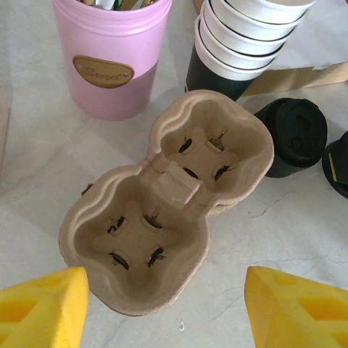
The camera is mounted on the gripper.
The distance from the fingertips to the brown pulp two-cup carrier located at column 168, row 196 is 5.9 in.
